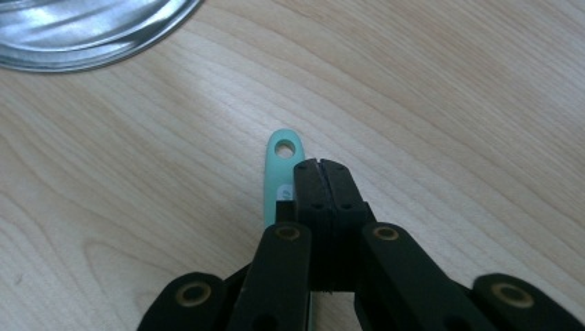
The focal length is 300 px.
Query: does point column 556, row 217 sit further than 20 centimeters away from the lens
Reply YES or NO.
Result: NO
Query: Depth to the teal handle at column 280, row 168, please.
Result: 10.8 centimeters
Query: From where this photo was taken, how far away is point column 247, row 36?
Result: 13.2 centimeters
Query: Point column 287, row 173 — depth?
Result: 10.2 centimeters
